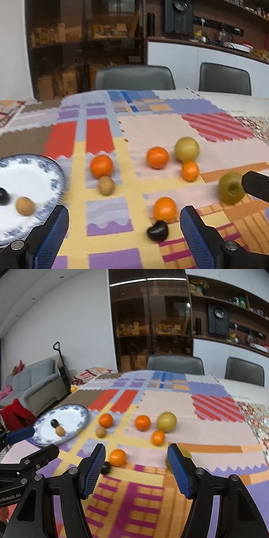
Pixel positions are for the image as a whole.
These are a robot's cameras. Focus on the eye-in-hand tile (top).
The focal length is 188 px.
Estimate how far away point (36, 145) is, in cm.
40.8
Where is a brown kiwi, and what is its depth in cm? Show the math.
Position in the image: (106, 185)
Edge pixels: (106, 176), (106, 196)
Size in pixels = 196 - 176 = 20 px
Physical size: about 3.0 cm
Distance = focal length * physical size / size in pixels = 188 * 3.0 / 20 = 28.2 cm
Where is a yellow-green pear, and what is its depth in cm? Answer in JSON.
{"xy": [187, 149], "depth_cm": 32.0}
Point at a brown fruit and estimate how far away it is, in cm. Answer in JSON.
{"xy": [25, 206], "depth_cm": 23.0}
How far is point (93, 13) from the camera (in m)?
1.12
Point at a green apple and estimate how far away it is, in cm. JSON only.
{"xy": [232, 188], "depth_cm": 24.2}
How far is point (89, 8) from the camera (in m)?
0.97
